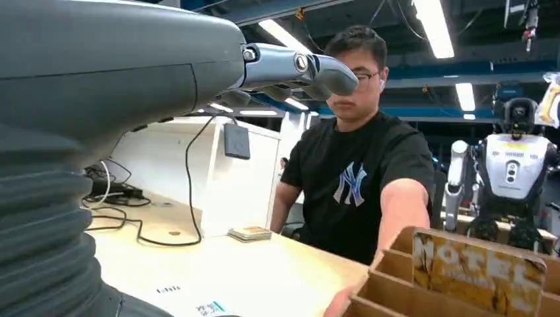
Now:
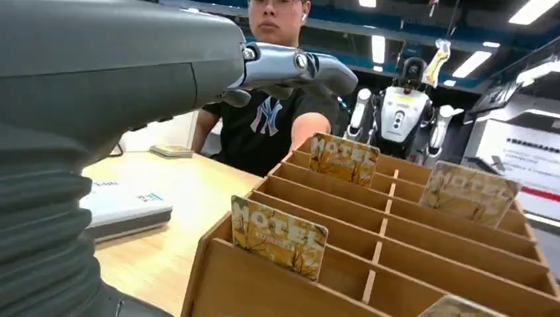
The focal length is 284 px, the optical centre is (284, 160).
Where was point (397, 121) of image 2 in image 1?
[511, 173]
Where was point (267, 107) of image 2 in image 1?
[350, 175]
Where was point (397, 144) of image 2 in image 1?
[516, 201]
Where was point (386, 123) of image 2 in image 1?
[496, 177]
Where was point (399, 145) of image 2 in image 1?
[520, 202]
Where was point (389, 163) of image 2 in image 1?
[557, 270]
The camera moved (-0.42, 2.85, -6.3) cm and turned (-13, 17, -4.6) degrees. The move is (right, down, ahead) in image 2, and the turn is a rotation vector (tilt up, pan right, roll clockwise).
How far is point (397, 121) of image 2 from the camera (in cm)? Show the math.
Match in image 1: (511, 173)
Lens distortion: small
With the camera's turn undone = (511, 173) rotated by (13, -17, 4.6) degrees = (399, 123)
Shift in x = 399 - 397 = 2 px, too small to triangulate
Estimated depth ≈ 198.4 cm
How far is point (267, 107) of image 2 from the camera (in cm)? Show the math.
Match in image 1: (350, 175)
Lens distortion: small
With the camera's turn undone = (350, 175) rotated by (13, -17, 4.6) degrees = (266, 112)
Shift in y = 112 - 107 = 5 px, too small to triangulate
Estimated depth ≈ 84.9 cm
